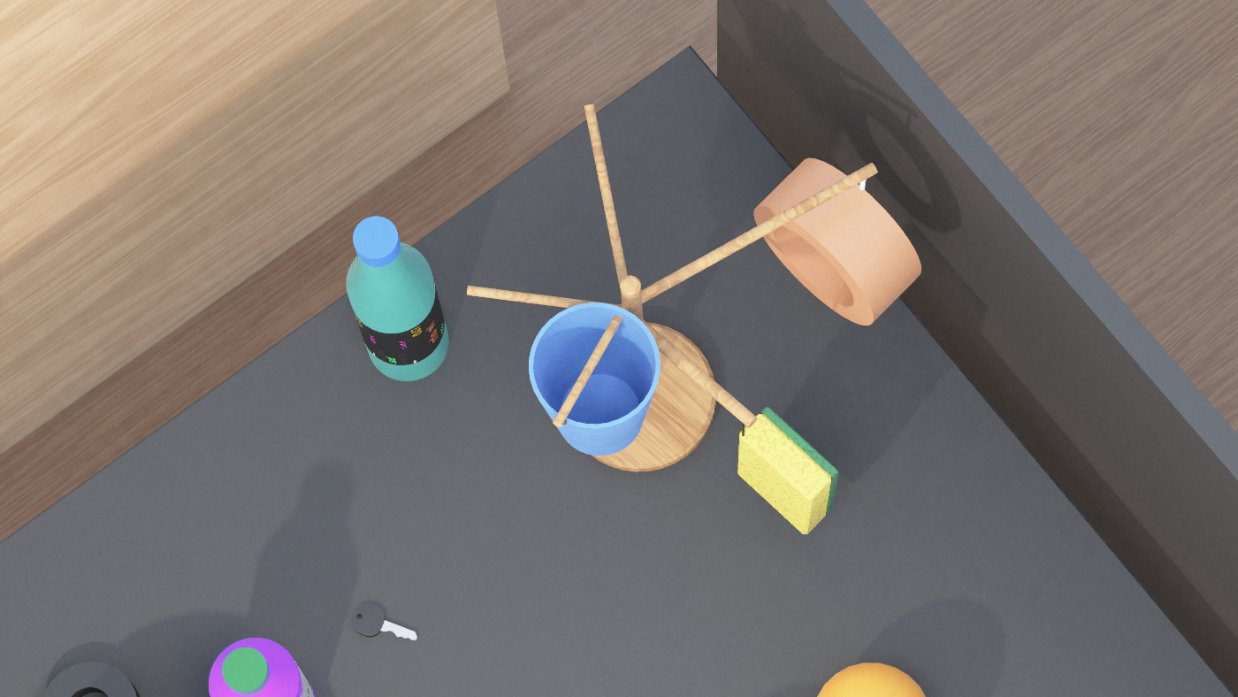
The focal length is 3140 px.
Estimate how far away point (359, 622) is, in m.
2.233
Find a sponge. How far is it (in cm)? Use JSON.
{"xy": [787, 471], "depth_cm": 211.1}
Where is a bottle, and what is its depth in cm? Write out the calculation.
Pixel: (257, 671)
Edges: (212, 667), (298, 667)
Size in pixels = 298 - 212 = 86 px
Real size: about 5.8 cm
Depth = focal length * real size / size in pixels = 3140 * 5.8 / 86 = 211.8 cm
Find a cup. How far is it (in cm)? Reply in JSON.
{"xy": [608, 383], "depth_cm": 212.8}
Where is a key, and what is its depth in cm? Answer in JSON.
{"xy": [378, 624], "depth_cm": 223.2}
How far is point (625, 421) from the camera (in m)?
2.012
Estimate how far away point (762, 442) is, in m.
2.117
